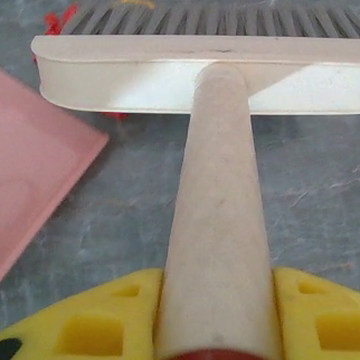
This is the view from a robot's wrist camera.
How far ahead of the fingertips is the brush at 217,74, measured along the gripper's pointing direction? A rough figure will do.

0.08 metres

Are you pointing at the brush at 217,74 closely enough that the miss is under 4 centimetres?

Yep

